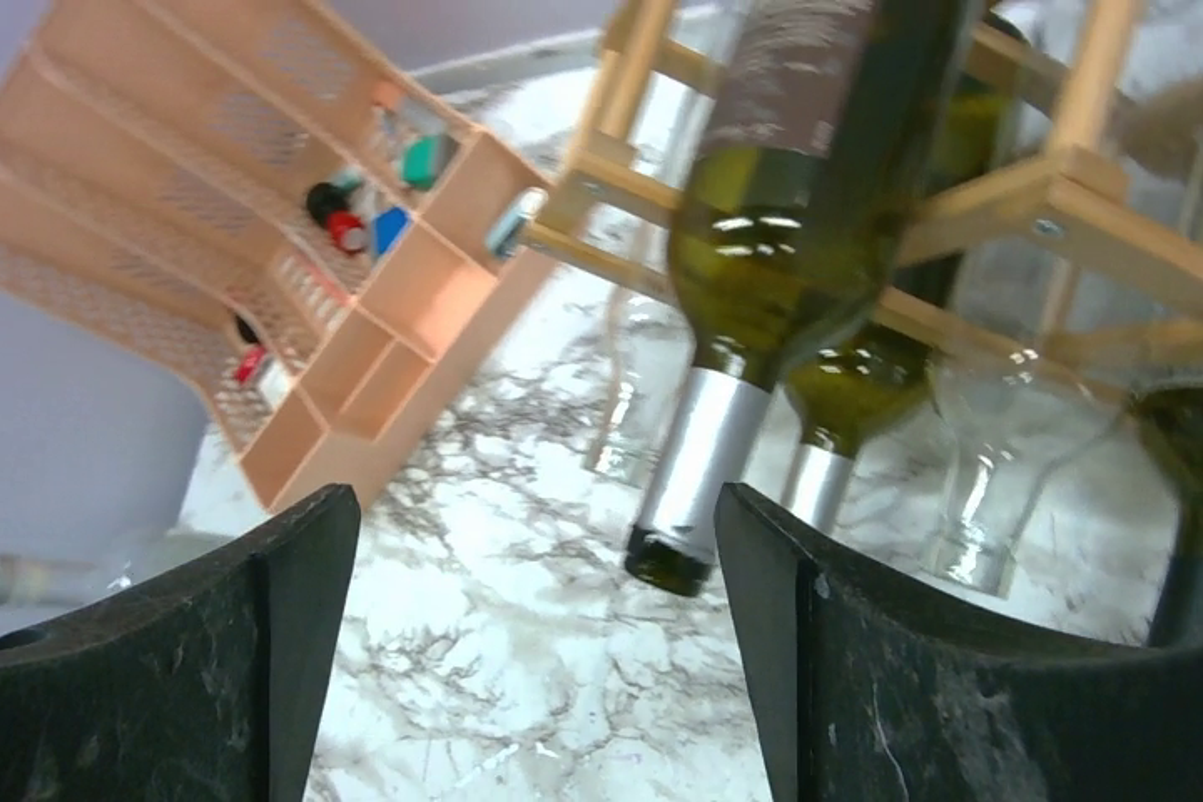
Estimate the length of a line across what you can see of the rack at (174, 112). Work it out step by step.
Real span ≈ 41.1 cm
Edge pixels: (23, 47), (464, 384)
Apparent span = √((464 − 23)² + (384 − 47)²) = 555 px
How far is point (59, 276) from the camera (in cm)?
62.1
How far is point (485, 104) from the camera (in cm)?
67.5
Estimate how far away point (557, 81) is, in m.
0.633
